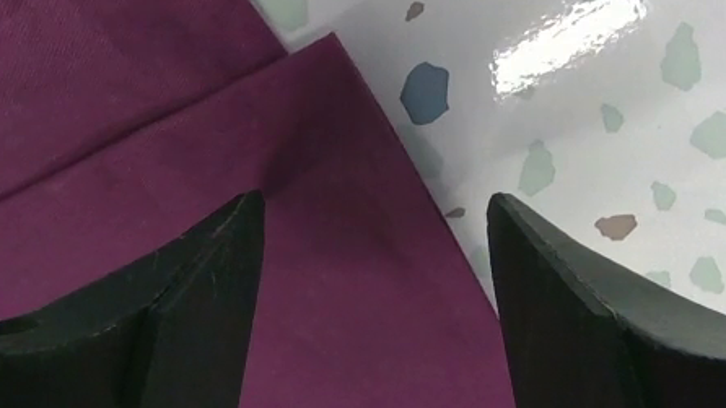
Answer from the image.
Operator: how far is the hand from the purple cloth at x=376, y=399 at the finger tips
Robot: Approx. 7.8 cm.
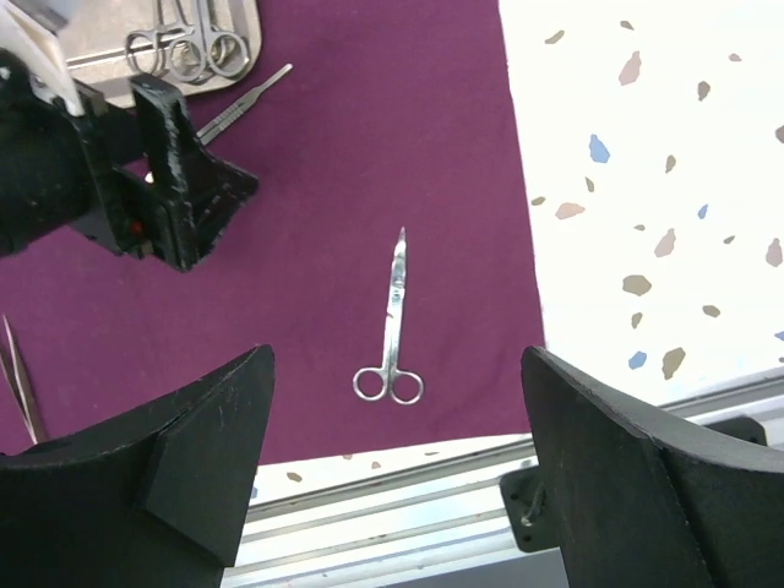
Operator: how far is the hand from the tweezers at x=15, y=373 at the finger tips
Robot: Approx. 39.7 cm.
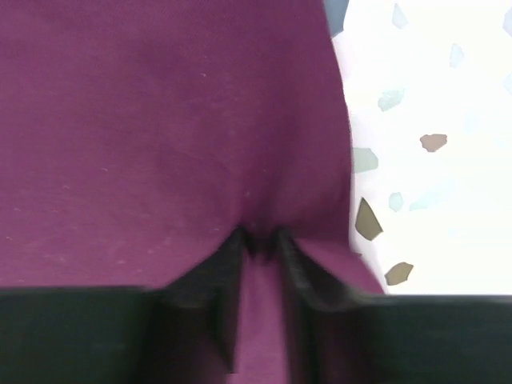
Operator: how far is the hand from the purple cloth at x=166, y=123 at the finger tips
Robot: Approx. 6.5 cm.
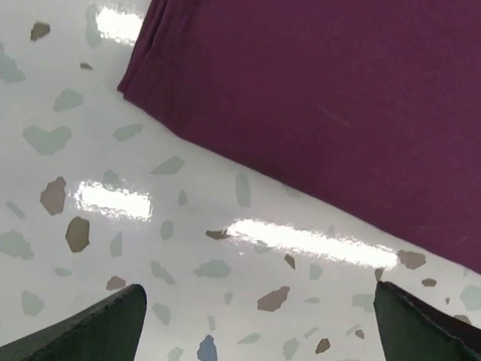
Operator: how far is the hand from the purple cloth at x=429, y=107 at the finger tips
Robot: Approx. 14.0 cm.
